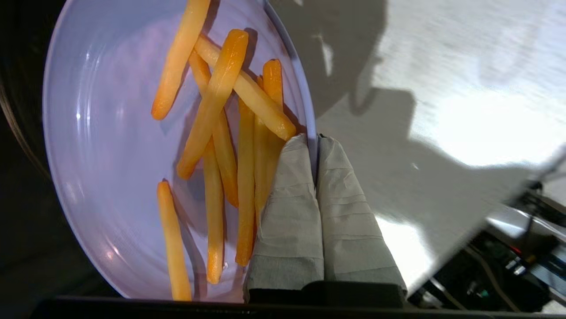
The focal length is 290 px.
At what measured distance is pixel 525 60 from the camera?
0.178 m

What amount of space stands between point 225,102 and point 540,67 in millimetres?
194

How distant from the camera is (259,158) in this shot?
13.6 cm

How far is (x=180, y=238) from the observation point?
18.0 centimetres

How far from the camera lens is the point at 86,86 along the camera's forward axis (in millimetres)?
183

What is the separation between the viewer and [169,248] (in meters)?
0.176

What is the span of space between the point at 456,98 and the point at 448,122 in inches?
0.68

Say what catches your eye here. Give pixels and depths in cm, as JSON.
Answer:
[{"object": "plate", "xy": [102, 146], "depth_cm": 19.3}, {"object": "fries", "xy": [220, 133], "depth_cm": 14.8}]

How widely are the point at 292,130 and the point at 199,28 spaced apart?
0.076 meters

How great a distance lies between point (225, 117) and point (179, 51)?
45 millimetres

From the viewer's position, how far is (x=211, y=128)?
147 millimetres

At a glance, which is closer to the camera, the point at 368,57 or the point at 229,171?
the point at 229,171

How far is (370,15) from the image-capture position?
0.676ft

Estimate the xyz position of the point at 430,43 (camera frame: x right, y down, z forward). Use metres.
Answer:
(0.101, -0.081, 0.195)

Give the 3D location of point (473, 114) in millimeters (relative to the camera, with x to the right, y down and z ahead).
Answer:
(132, -32, 196)

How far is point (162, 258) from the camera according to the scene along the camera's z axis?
189 mm
